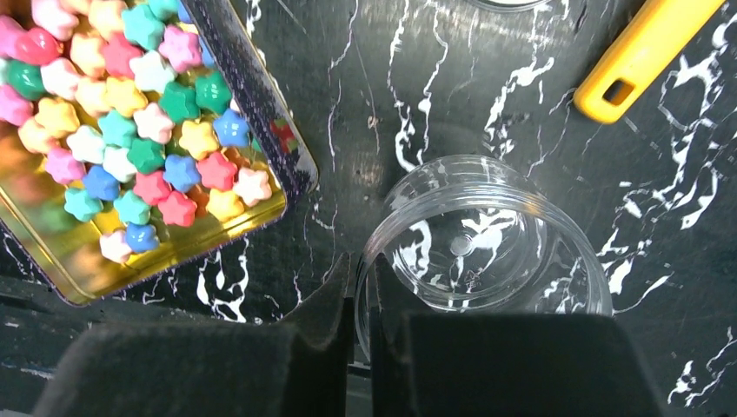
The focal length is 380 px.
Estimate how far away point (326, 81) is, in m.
0.22
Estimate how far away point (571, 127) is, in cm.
21.1
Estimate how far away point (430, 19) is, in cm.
20.2
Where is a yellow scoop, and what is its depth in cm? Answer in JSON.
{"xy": [668, 21], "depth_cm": 16.4}
